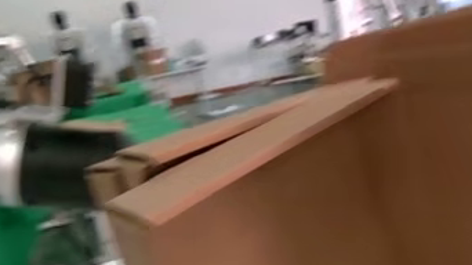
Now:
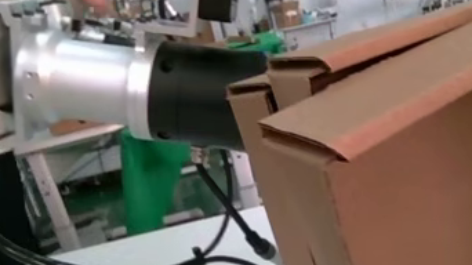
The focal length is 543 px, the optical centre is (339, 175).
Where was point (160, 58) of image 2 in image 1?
[29, 140]
